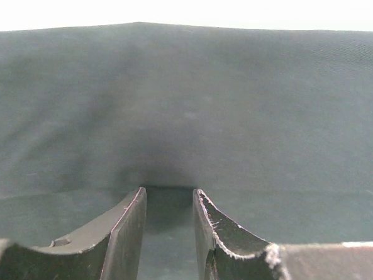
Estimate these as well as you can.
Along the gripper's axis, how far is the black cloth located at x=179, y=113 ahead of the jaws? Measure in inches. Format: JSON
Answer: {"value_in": 1.3}
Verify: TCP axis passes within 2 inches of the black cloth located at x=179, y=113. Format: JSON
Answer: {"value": true}
